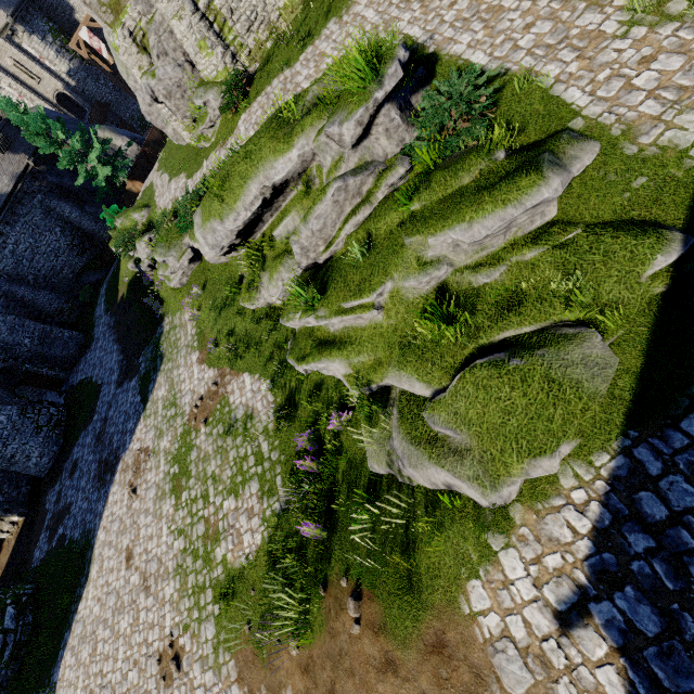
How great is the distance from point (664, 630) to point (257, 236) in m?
13.6

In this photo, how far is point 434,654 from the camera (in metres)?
4.94

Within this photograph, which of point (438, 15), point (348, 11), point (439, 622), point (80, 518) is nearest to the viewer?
point (439, 622)

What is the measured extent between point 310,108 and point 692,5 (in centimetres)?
783

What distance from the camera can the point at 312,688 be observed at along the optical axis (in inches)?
269

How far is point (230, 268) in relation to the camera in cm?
1549

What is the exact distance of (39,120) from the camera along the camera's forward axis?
2503 cm

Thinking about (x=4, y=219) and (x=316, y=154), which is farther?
(x=4, y=219)

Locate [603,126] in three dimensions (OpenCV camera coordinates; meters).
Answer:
(4.28, -3.68, 5.79)

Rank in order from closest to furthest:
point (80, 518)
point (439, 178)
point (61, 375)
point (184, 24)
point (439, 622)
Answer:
point (439, 622)
point (439, 178)
point (184, 24)
point (80, 518)
point (61, 375)

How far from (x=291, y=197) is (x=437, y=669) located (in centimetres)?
1153

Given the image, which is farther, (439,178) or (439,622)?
(439,178)

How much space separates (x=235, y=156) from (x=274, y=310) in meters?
5.20

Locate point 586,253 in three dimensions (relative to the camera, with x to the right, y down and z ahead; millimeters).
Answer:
(3623, -1421, 5258)

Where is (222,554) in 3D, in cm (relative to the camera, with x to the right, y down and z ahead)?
(-376, 628, 1050)

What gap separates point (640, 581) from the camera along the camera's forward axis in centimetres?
387

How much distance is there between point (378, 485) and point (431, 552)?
204cm

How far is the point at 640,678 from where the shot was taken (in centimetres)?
364

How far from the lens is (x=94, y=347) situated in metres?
26.5

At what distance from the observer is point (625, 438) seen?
4375mm

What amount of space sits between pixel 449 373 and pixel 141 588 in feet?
45.3

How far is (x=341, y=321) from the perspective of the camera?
24.4ft

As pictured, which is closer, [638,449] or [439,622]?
[638,449]
